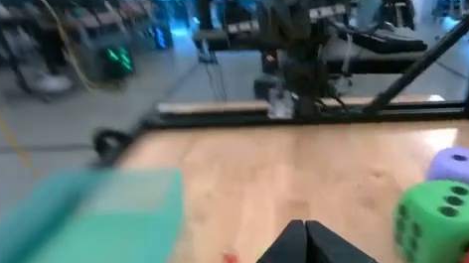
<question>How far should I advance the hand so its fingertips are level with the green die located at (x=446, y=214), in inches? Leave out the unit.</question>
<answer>6.8</answer>
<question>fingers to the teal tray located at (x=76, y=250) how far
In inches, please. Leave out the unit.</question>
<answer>15.1</answer>
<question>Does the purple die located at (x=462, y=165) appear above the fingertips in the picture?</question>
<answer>yes</answer>
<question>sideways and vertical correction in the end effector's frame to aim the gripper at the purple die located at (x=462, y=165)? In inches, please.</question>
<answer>8.2 to the right and 2.4 down</answer>
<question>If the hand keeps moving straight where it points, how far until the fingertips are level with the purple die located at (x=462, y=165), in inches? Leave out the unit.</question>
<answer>10.1</answer>
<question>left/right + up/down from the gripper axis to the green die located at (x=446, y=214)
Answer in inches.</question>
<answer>5.9 to the right and 3.2 down</answer>
